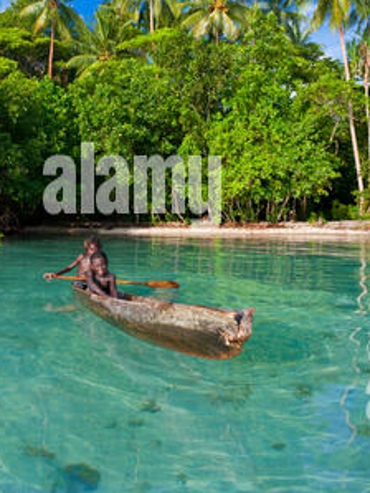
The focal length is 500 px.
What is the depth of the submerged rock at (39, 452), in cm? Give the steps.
Endpoints: (24, 448), (55, 457)
Actual span ≈ 22.6 cm
Apparent span = √((55 − 24)² + (457 − 448)²) = 32 px
Depth = focal length × actual span ÷ apparent span = 500 × 22.6 ÷ 32 = 353.1 cm
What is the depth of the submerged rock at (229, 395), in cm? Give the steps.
Endpoints: (208, 393), (250, 395)
Actual span ≈ 36.7 cm
Apparent span = √((250 − 208)² + (395 − 393)²) = 42 px
Depth = focal length × actual span ÷ apparent span = 500 × 36.7 ÷ 42 = 436.9 cm
